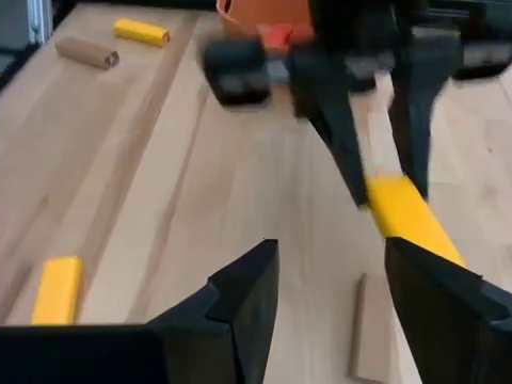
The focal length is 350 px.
Estimate how far the yellow block at (60, 282) sits to the left or right of the gripper tips.
Answer:
18.6 centimetres left
what depth is the yellow block at (60, 282) at
Answer:
24.9 centimetres
